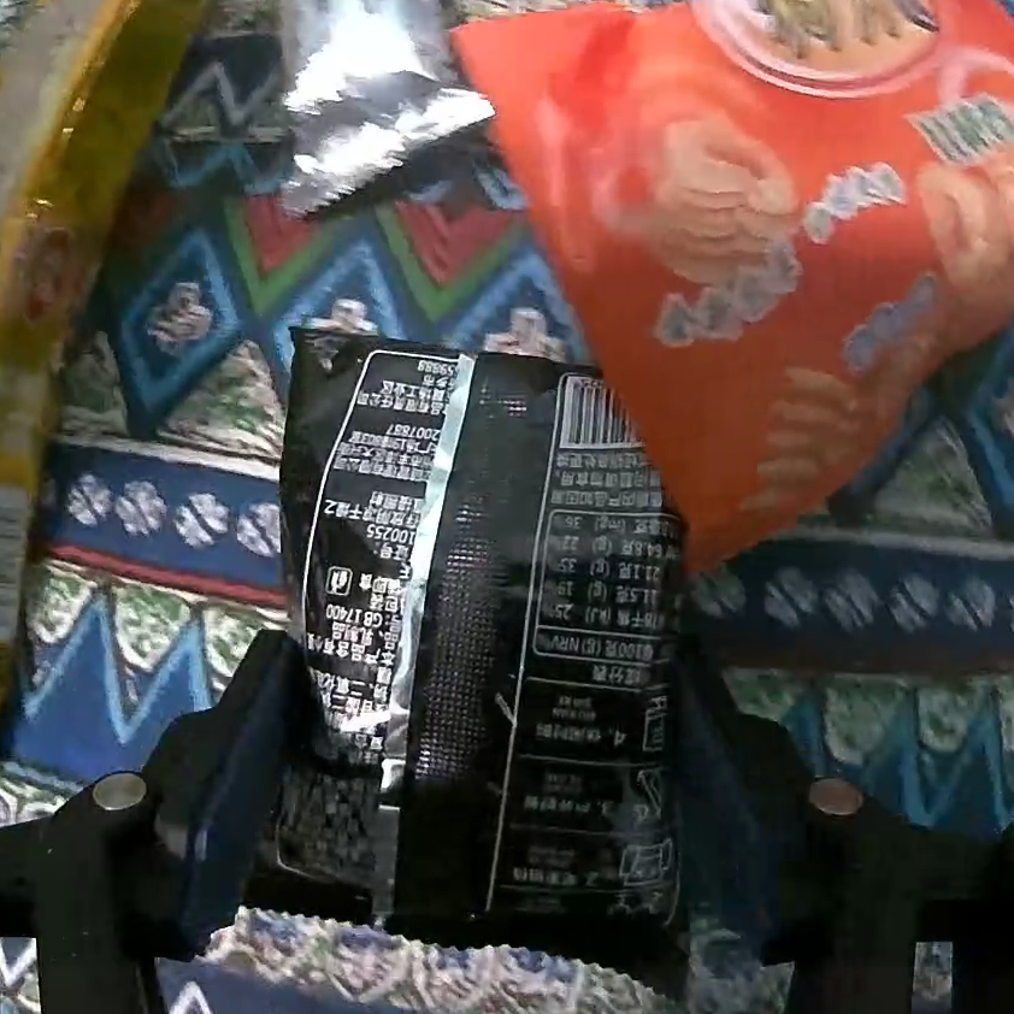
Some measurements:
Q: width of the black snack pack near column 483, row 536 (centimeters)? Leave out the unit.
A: 5.0
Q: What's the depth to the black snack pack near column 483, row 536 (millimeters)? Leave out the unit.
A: 103
